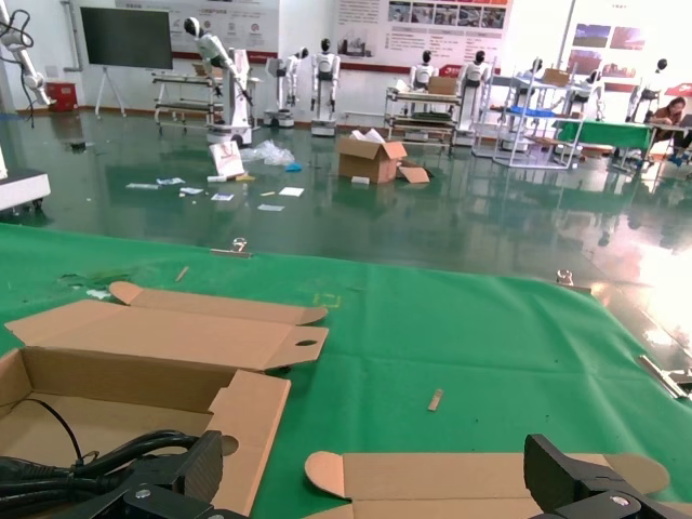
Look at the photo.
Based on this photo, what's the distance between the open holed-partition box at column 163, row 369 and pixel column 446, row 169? 4.70 metres
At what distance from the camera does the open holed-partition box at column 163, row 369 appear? 0.40 metres
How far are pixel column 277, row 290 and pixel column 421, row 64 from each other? 5.57 metres
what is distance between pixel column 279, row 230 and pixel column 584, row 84 3.92 metres
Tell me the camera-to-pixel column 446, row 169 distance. 4.77 metres
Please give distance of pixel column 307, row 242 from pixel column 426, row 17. 4.10 metres
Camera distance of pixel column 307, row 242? 2.78 metres
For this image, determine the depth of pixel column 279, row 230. 2.95 metres
